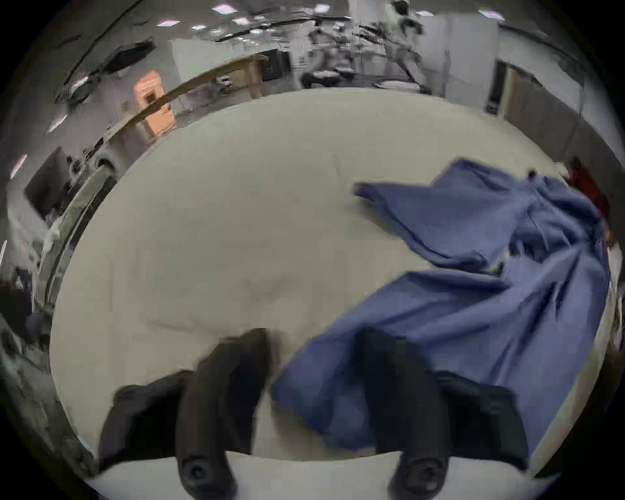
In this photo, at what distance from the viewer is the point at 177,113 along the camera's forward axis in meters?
3.92

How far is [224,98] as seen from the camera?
139.05 inches
